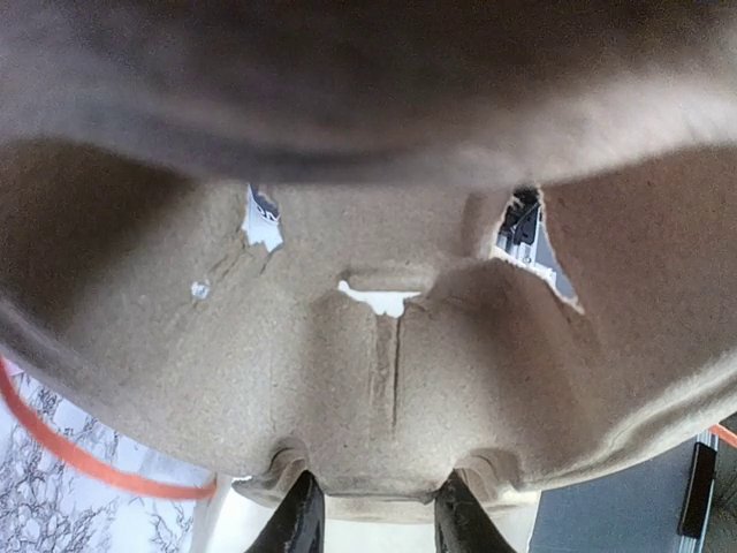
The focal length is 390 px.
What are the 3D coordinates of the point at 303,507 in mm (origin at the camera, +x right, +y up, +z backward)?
(-16, -48, -74)

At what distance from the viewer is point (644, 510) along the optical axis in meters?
0.403

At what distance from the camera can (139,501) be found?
301mm

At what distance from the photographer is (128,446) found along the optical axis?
319 millimetres

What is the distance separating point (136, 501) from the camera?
0.299 meters

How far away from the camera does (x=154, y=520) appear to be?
0.975ft

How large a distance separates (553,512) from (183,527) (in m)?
0.416

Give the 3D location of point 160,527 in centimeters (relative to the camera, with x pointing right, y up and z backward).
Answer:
(-21.5, -24.3, -29.6)

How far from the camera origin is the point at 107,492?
294 millimetres

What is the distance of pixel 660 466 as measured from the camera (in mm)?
435

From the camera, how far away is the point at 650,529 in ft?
1.290

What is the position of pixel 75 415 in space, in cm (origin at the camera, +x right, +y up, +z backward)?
(-32.0, -14.0, -31.3)

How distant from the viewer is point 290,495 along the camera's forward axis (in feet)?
0.253
